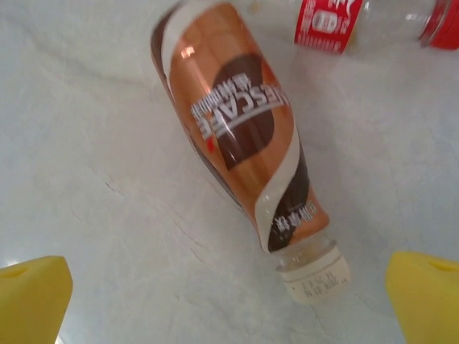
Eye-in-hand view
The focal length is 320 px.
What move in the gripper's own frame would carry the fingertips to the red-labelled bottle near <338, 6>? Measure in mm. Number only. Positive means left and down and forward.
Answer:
[-61, -68, +120]
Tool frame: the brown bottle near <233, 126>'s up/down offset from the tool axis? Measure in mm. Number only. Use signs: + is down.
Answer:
-17
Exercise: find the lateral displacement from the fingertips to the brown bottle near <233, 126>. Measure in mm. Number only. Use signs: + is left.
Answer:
-4
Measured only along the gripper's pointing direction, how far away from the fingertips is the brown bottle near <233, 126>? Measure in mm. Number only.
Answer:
71
